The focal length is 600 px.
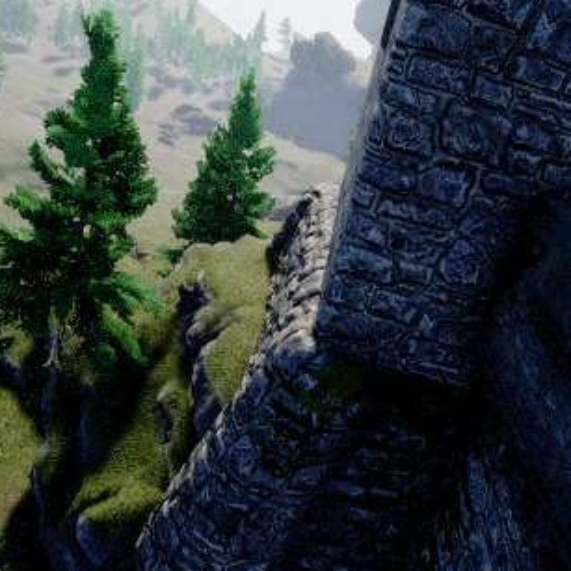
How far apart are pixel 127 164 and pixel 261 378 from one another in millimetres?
7241

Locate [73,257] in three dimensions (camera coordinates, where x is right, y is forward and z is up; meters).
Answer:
(-5.32, 16.05, 0.58)

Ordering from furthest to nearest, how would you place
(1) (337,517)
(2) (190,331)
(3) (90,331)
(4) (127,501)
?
(2) (190,331) > (3) (90,331) > (4) (127,501) > (1) (337,517)

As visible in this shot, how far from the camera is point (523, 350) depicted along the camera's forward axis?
8.60m

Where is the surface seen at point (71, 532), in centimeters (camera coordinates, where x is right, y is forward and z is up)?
(-512, 1433, -604)

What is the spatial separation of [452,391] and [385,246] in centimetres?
340

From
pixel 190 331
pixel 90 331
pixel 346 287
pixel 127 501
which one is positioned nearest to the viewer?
pixel 346 287

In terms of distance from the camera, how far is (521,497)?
820 cm

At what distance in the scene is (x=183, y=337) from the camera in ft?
60.1

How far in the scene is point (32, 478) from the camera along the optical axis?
15858 millimetres

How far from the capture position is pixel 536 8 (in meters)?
8.53

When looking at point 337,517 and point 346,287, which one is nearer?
point 346,287

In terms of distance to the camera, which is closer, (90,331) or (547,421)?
(547,421)

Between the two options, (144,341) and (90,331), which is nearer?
(90,331)

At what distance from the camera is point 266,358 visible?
38.6ft

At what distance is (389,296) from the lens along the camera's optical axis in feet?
35.0

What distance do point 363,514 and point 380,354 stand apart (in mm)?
3770

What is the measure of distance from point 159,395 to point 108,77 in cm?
811

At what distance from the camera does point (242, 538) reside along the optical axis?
11748mm

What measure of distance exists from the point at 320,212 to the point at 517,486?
1056cm

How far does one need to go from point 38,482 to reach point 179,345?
5282 mm

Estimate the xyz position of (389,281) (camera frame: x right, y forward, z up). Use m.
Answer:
(1.89, 10.56, 0.02)

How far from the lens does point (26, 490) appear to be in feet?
57.4
